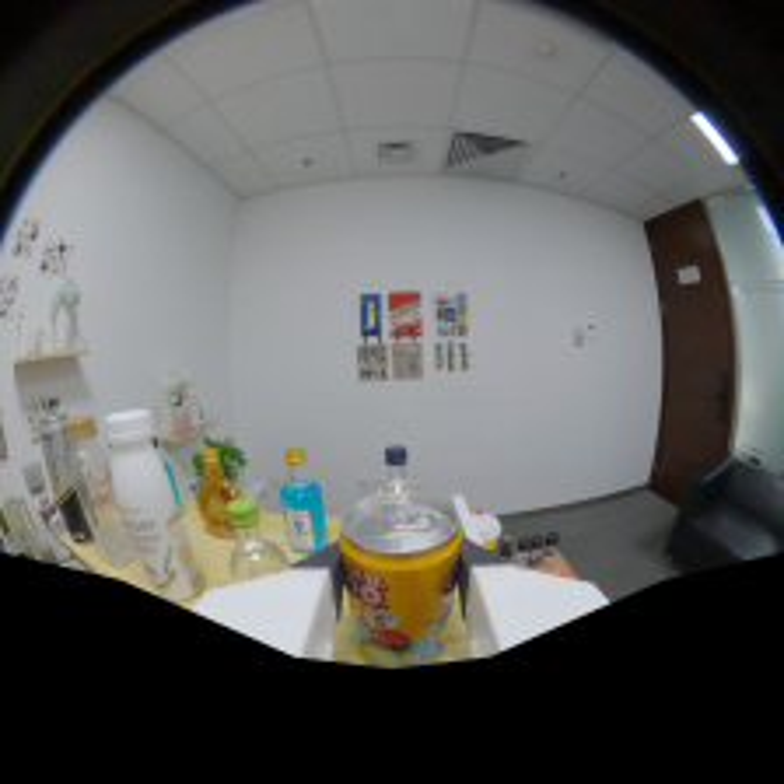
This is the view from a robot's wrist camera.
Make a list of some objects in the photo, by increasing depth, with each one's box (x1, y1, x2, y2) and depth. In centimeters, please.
1. clear bottle green cap: [228, 497, 259, 528], 14.3 cm
2. clear glass bottle: [228, 497, 287, 581], 14.5 cm
3. blue liquid bottle: [280, 448, 329, 553], 24.4 cm
4. clear bottle blue cap: [385, 444, 406, 466], 24.6 cm
5. amber glass bottle: [196, 448, 242, 539], 25.4 cm
6. small dark bottle: [542, 532, 560, 564], 59.0 cm
7. green potted plant: [189, 438, 248, 494], 134.7 cm

